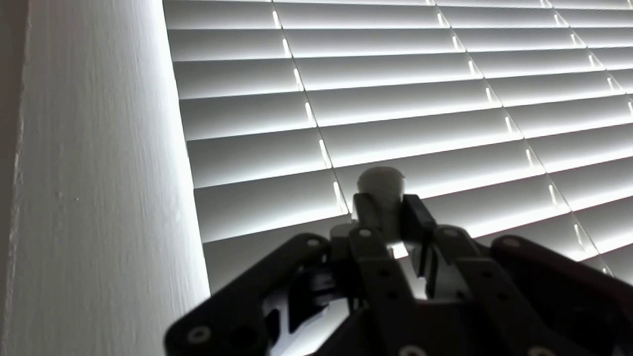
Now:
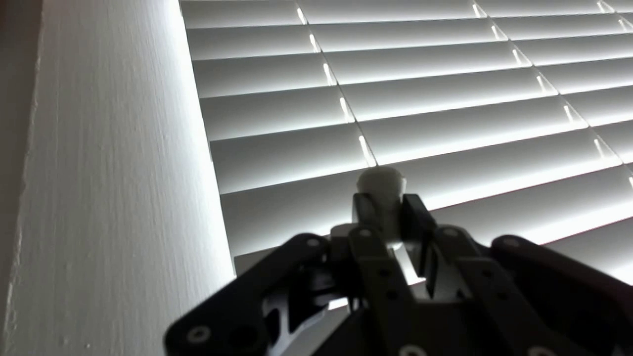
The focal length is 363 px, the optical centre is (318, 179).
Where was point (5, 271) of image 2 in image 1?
[12, 146]
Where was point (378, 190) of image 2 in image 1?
on the gripper
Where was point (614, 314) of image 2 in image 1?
on the gripper
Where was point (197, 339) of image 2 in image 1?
on the gripper
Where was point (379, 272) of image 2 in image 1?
on the gripper
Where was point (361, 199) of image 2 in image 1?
on the gripper
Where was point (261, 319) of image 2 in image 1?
on the gripper
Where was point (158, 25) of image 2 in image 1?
out of view
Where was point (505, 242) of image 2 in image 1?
on the gripper
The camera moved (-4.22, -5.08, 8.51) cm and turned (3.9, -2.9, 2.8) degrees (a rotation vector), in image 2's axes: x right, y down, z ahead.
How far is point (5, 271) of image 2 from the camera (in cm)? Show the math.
Same point in image 1: (12, 146)
Lens distortion: small
Corrected for the turn = (12, 146) rotated by (-3.9, 2.9, -2.8) degrees = (42, 186)
Parallax in y = 186 − 271 = -85 px
Pixels from centre = 186 − 179 = 7 px
Depth = (focal length × move down − pixels from centre × move ahead) ÷ parallax = (363 × (-5.08) − 7 × 8.51) ÷ (-85) = (-1844.04 − 59.57) ÷ (-85) = -1903.61 ÷ (-85) = 22.4 cm
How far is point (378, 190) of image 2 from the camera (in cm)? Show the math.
Same point in image 1: it moves with the camera, so can't triangulate
Depth ≈ 16.4 cm
